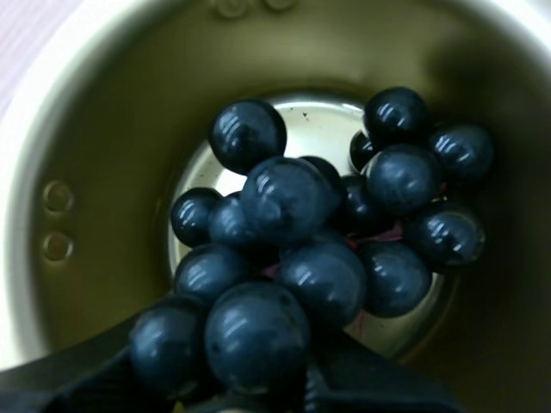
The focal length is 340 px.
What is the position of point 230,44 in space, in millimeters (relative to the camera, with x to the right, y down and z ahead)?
(-16, -57, 115)

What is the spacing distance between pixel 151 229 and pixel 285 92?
0.085m

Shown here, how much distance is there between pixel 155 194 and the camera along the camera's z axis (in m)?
0.145

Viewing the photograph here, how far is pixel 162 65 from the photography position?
0.357ft

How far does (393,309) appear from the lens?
9.5 cm

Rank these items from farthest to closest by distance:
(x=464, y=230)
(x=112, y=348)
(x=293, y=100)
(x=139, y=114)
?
(x=293, y=100) → (x=139, y=114) → (x=464, y=230) → (x=112, y=348)

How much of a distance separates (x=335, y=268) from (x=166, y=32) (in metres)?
0.085

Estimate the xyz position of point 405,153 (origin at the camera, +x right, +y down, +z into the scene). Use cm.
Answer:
(3.6, -1.6, 9.4)

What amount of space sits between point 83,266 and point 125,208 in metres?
0.027

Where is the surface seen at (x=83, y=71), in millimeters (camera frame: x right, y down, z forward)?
(-56, -40, 95)

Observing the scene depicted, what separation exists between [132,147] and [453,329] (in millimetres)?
139

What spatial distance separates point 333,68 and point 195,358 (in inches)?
4.46

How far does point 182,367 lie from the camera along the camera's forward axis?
6.8cm

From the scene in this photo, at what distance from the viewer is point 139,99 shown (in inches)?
4.47

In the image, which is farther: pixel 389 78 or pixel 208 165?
pixel 208 165

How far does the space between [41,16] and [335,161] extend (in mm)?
171

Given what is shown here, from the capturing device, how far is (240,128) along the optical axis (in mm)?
93

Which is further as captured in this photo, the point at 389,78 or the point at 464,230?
the point at 389,78

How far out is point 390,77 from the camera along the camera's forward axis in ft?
0.391

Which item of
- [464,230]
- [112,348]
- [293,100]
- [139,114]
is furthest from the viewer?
[293,100]

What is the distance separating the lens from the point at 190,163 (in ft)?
0.504

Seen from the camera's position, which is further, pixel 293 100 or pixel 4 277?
pixel 293 100

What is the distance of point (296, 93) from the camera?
0.480 ft
